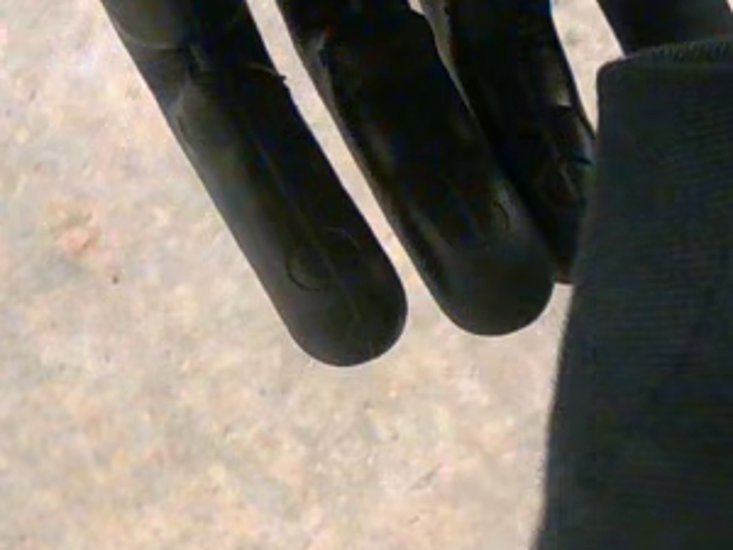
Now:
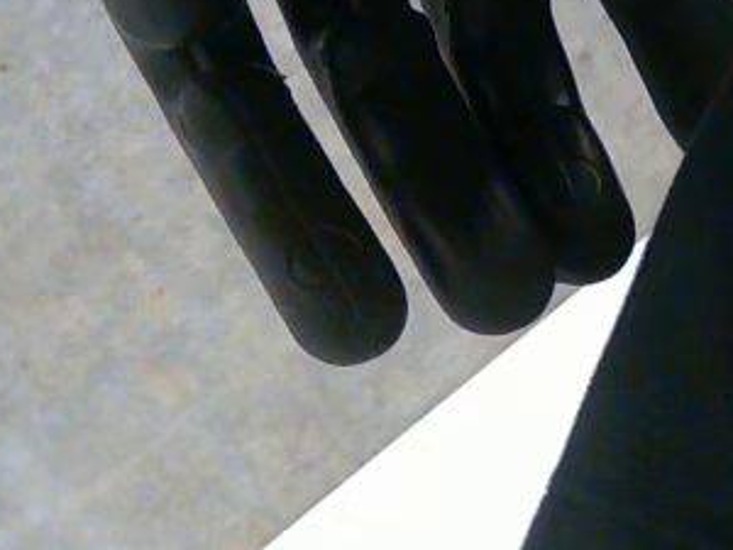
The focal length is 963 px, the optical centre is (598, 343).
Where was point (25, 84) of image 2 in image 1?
[133, 296]
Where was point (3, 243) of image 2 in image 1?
[92, 450]
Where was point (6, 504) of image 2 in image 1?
out of view
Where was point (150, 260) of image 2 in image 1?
[233, 472]
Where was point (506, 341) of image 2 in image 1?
out of view
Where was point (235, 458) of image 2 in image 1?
out of view
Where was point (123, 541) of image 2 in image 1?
out of view
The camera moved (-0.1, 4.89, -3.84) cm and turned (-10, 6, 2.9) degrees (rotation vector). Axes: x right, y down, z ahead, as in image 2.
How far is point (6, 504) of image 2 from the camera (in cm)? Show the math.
Match in image 1: out of view, so can't triangulate
Depth: about 67.5 cm
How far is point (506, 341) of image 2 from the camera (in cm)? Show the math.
Match in image 1: out of view, so can't triangulate
Depth: about 79.5 cm
